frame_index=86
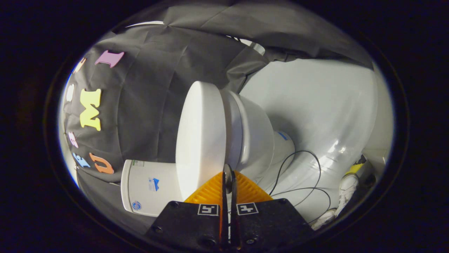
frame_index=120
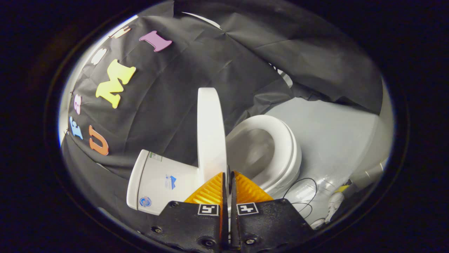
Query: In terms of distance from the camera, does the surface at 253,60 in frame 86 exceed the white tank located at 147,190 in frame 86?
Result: yes
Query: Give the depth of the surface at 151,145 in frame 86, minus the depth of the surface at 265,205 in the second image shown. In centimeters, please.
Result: 83.7
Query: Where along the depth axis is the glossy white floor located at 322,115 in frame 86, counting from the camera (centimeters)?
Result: 36.8
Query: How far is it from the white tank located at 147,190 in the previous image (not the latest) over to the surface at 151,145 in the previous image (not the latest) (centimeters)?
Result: 71.1
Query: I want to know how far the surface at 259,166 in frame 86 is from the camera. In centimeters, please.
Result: 20.7
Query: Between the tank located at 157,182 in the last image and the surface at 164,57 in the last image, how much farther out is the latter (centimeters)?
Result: 31.1
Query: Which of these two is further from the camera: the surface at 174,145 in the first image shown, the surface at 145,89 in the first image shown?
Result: surface at 174,145 in the first image shown
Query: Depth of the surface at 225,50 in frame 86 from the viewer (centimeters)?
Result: 72.0
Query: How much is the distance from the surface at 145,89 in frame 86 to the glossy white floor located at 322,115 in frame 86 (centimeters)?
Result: 120.1
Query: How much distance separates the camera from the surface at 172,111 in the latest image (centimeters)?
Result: 88.8
